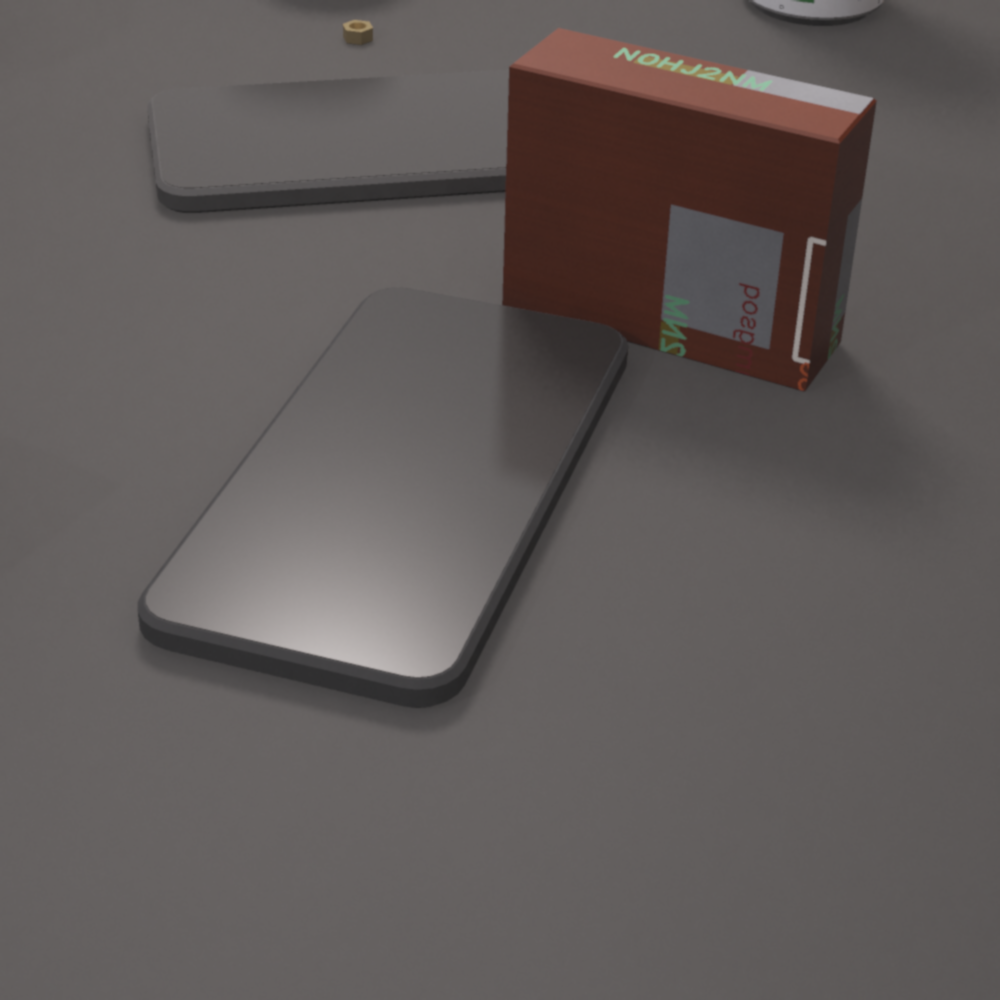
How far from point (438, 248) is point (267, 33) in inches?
6.59

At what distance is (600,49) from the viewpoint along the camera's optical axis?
51.2 cm

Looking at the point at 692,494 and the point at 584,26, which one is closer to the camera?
the point at 692,494

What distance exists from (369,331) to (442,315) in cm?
2.1

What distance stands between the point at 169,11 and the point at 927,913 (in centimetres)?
47.1

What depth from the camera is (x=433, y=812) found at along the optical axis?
388 millimetres

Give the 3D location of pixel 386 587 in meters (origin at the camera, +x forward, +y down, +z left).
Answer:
(0.432, 0.019, 0.025)

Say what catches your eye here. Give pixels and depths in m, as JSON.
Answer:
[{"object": "phone", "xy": [391, 499], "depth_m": 0.458}]

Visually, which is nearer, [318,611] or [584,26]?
[318,611]

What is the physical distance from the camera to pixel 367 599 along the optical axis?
1.404 ft

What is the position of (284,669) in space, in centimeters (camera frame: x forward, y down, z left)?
(41.5, 3.6, 4.6)

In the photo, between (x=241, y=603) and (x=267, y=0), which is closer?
(x=241, y=603)

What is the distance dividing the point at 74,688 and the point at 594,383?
0.522ft

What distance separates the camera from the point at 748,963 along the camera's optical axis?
0.359 metres

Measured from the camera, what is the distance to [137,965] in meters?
0.355

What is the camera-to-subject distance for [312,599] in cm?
42.8

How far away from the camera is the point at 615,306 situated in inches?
20.79

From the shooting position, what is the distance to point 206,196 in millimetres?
583
